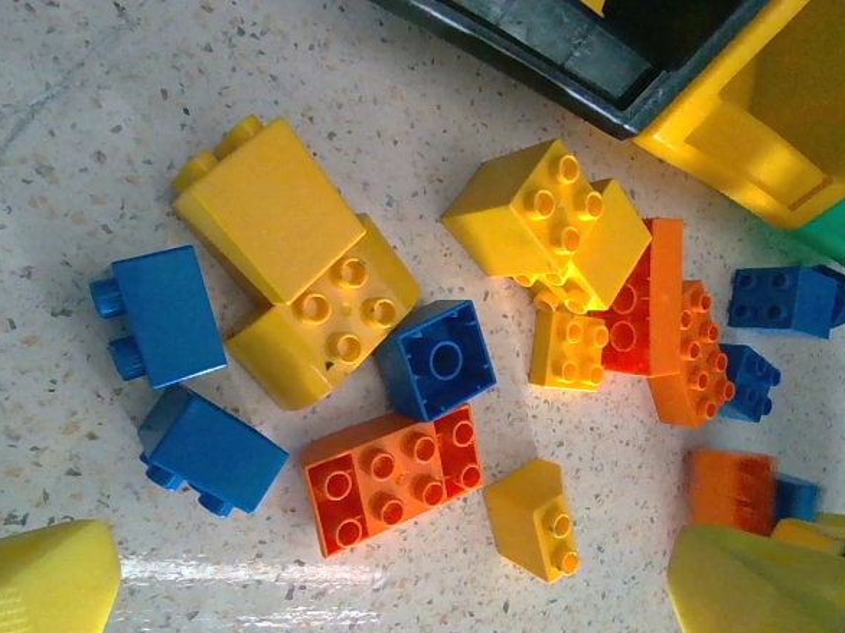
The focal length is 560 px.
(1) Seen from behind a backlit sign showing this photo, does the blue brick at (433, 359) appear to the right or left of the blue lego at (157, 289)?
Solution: Left
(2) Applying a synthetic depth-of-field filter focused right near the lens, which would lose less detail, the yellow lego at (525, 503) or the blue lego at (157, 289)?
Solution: The blue lego
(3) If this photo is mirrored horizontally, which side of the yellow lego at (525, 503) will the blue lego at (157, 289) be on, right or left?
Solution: Right
